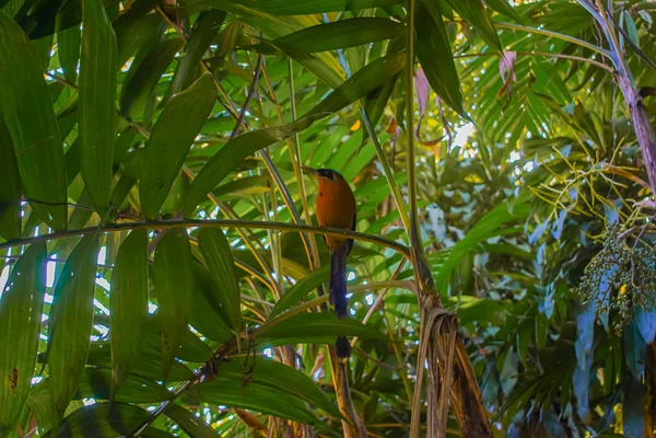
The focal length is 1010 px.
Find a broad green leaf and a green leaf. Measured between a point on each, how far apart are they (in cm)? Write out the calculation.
Broad green leaf: at (281, 133), depth ≈ 199.5 cm
Green leaf: at (71, 321), depth ≈ 196.7 cm
Difference in the image plane ≈ 55.1 cm
Depth difference = 199.5 - 196.7 = 2.8 cm
Total distance = √(difference in the image plane² + depth difference²) = √(55.1² + 2.8²) = 55.2 cm
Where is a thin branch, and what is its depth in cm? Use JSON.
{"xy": [543, 55], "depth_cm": 264.2}
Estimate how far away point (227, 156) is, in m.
2.038
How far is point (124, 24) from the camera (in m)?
2.389
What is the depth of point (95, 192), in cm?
199.1
